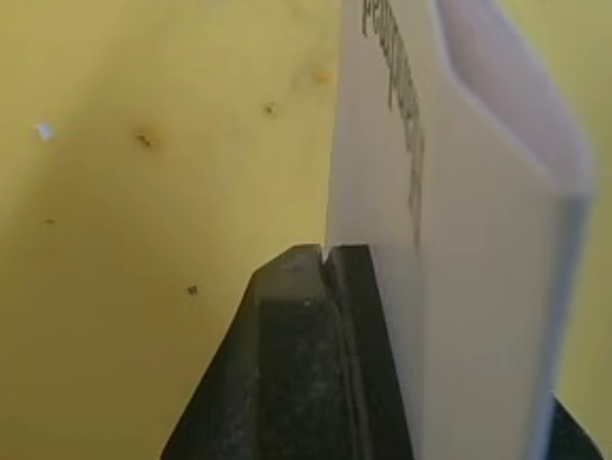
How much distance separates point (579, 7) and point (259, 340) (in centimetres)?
19.6

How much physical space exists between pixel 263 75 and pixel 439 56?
4.07 inches

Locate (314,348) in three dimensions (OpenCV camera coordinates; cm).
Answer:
(0.1, 1.0, 6.8)

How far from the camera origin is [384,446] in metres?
0.06

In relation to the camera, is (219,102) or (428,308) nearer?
(428,308)

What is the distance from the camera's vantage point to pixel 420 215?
0.206 ft

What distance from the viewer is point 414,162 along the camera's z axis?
6.5 cm

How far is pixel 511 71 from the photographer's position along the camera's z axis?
58 mm

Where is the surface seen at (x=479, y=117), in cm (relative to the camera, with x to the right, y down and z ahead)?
(1.2, -0.7, 5.6)

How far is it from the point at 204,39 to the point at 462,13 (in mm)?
101

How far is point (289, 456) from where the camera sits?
2.41 inches

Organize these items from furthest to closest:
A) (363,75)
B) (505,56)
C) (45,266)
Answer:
1. (45,266)
2. (363,75)
3. (505,56)

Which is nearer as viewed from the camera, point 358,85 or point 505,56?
point 505,56

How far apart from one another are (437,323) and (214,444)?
19mm

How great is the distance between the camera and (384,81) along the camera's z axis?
0.07 m

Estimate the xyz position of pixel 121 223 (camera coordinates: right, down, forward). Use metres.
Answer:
(-0.029, -0.001, 0.133)

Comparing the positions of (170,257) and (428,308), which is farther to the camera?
(170,257)

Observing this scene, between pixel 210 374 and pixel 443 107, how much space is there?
30 millimetres

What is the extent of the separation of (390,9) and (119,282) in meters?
0.07

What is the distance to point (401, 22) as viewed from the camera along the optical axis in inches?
2.80

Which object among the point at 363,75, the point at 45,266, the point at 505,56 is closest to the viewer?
the point at 505,56

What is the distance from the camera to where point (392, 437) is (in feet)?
0.20

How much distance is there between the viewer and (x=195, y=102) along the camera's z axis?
0.15 meters
